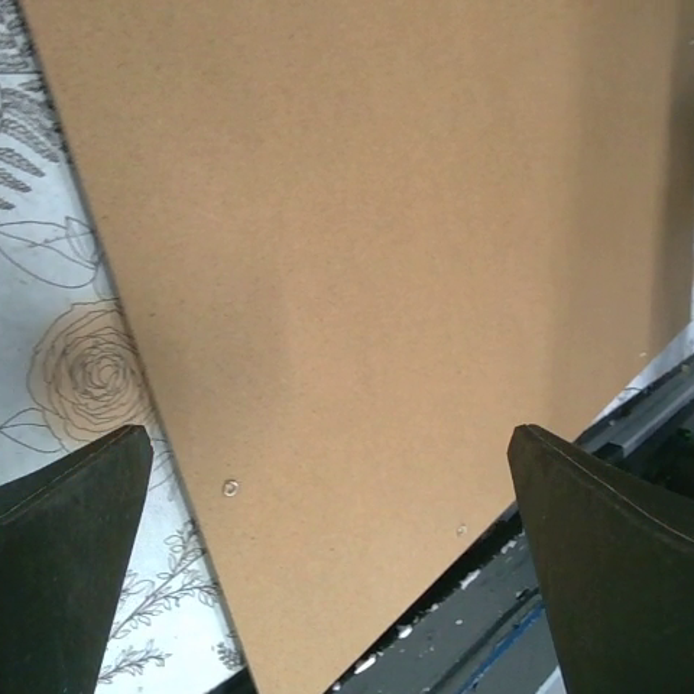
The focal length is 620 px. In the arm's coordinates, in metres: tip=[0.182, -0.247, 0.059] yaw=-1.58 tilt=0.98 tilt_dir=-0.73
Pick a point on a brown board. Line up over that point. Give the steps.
Brown board: at (386, 174)
Going straight down, the gripper lands at: (215, 392)
Offset right in the picture ≈ 0.072 m
Offset up in the picture ≈ 0.067 m
Picture right, in the arm's axes = (cos(yaw), sin(yaw)) = (cos(-1.58), sin(-1.58)) = (-0.009, -1.000)
Picture up, in the arm's axes = (-sin(yaw), cos(yaw)) = (1.000, -0.009)
Move = offset right × picture right + offset up × picture up = 0.072 × (-0.009, -1.000) + 0.067 × (1.000, -0.009) = (0.066, -0.073) m
Target = tip + move = (0.182, -0.247) + (0.066, -0.073) = (0.248, -0.320) m
Length of the move = √(0.066² + (-0.073)²) = 0.098 m
Lined up before the move (within 0.02 m)? 0.098 ≥ 0.02, so no
